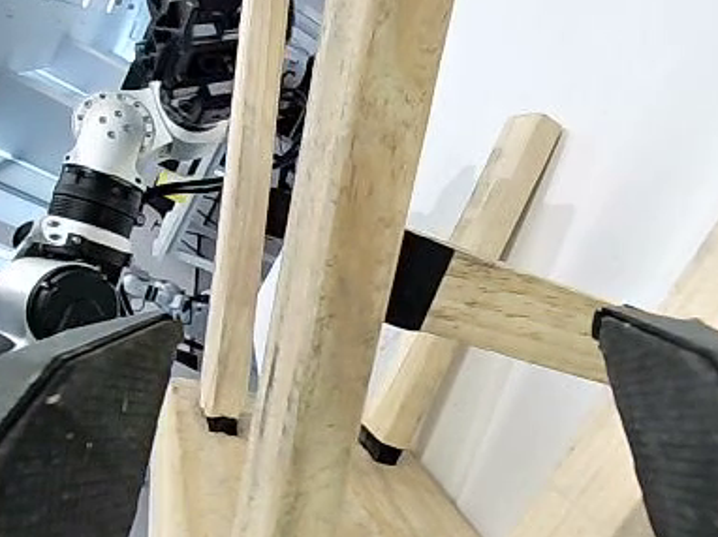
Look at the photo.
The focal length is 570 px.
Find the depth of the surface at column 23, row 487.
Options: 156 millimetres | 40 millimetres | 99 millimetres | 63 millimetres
63 millimetres
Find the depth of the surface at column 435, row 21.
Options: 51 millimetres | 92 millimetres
92 millimetres
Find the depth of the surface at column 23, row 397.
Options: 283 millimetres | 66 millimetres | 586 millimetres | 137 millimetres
66 millimetres
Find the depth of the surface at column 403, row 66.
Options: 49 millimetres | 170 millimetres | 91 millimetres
91 millimetres
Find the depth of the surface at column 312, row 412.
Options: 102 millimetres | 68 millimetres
102 millimetres
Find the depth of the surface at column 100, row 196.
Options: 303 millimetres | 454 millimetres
454 millimetres
